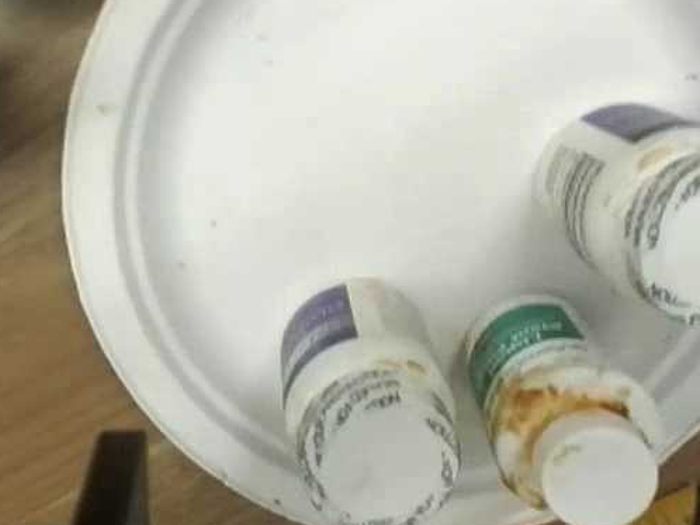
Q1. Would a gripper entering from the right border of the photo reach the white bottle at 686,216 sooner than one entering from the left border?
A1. yes

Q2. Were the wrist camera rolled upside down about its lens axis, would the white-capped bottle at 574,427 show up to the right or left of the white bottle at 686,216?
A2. right

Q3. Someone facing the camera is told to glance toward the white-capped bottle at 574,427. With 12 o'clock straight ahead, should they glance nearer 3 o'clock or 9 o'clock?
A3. 9 o'clock

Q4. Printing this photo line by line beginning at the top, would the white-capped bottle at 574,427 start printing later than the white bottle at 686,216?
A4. yes

